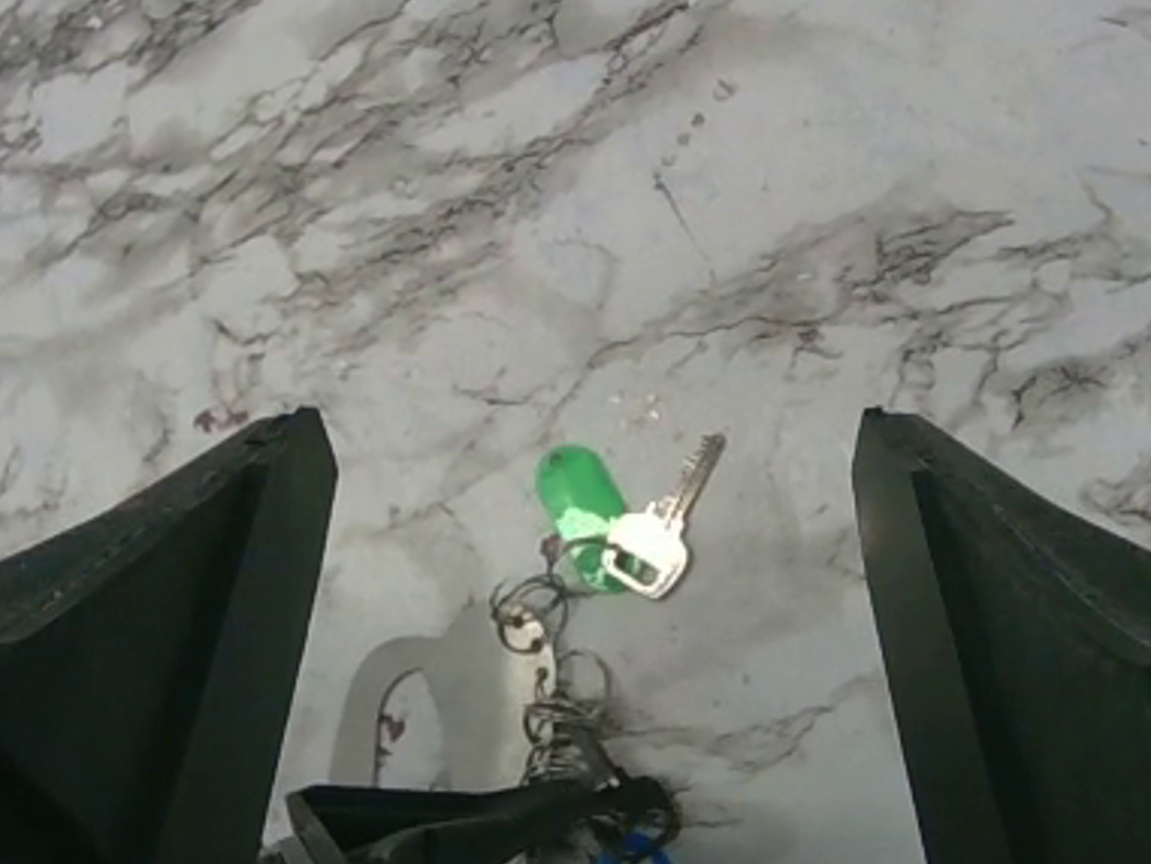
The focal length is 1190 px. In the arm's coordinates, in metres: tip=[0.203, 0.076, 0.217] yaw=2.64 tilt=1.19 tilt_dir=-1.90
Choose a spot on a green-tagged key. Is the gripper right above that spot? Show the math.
Green-tagged key: pixel (578, 493)
Going straight down, the gripper lands at: (907, 550)
Error right in the image ≈ -0.100 m
Error up in the image ≈ 0.020 m
Image right, in the arm's axes = (cos(yaw), sin(yaw)) = (cos(2.64), sin(2.64)) = (-0.877, 0.481)
Image up, in the arm's axes = (-sin(yaw), cos(yaw)) = (-0.481, -0.877)
Move = error right · image right + error up · image up = -0.100 · (-0.877, 0.481) + 0.020 · (-0.481, -0.877) = (0.078, -0.066) m
Goal = tip + move = (0.203, 0.076) + (0.078, -0.066) = (0.281, 0.010) m
Length of the move = √(0.078² + (-0.066)²) = 0.102 m
Lined up (within 0.02 m)? 0.102 ≥ 0.02, so no
